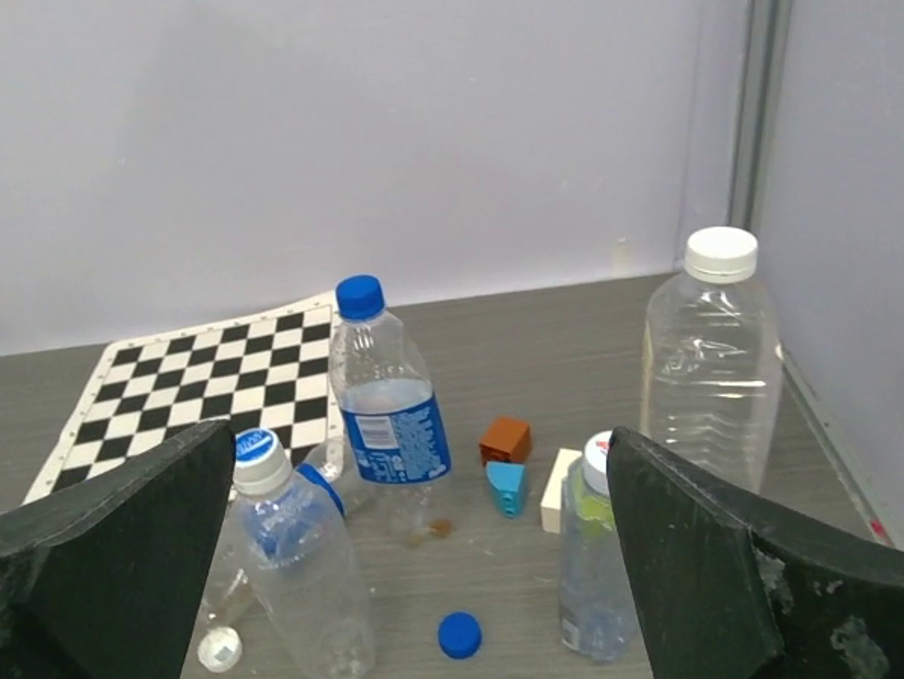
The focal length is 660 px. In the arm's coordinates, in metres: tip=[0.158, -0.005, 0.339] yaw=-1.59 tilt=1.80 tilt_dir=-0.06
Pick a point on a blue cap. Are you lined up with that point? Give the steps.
Blue cap: pixel (360, 295)
Going straight down, the gripper lands: below the image
Error right in the image ≈ -0.062 m
Error up in the image ≈ 0.243 m
Image right, in the arm's axes = (cos(yaw), sin(yaw)) = (cos(-1.59), sin(-1.59)) = (-0.019, -1.000)
Image up, in the arm's axes = (-sin(yaw), cos(yaw)) = (1.000, -0.019)
Move = error right * image right + error up * image up = -0.062 * (-0.019, -1.000) + 0.243 * (1.000, -0.019) = (0.244, 0.057) m
New position = tip + move = (0.158, -0.005) + (0.244, 0.057) = (0.402, 0.052) m
Length of the move = sqrt(0.244^2 + 0.057^2) = 0.251 m
Lined up (within 0.02 m)? 0.251 >= 0.02, so no
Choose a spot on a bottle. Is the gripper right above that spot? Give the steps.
Bottle: pixel (711, 344)
Going straight down, the gripper lands: below the image
Error right in the image ≈ 0.146 m
Error up in the image ≈ 0.217 m
Image right, in the arm's axes = (cos(yaw), sin(yaw)) = (cos(-1.59), sin(-1.59)) = (-0.019, -1.000)
Image up, in the arm's axes = (-sin(yaw), cos(yaw)) = (1.000, -0.019)
Move = error right * image right + error up * image up = 0.146 * (-0.019, -1.000) + 0.217 * (1.000, -0.019) = (0.214, -0.150) m
New position = tip + move = (0.158, -0.005) + (0.214, -0.150) = (0.372, -0.155) m
Length of the move = sqrt(0.214^2 + (-0.150)^2) = 0.261 m
Lined up (within 0.02 m)? 0.261 >= 0.02, so no
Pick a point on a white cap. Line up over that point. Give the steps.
White cap: pixel (720, 260)
Going straight down, the gripper lands: below the image
Error right in the image ≈ 0.153 m
Error up in the image ≈ 0.230 m
Image right, in the arm's axes = (cos(yaw), sin(yaw)) = (cos(-1.59), sin(-1.59)) = (-0.019, -1.000)
Image up, in the arm's axes = (-sin(yaw), cos(yaw)) = (1.000, -0.019)
Move = error right * image right + error up * image up = 0.153 * (-0.019, -1.000) + 0.230 * (1.000, -0.019) = (0.227, -0.157) m
New position = tip + move = (0.158, -0.005) + (0.227, -0.157) = (0.385, -0.162) m
Length of the move = sqrt(0.227^2 + (-0.157)^2) = 0.276 m
Lined up before the move (within 0.02 m)? 0.276 >= 0.02, so no
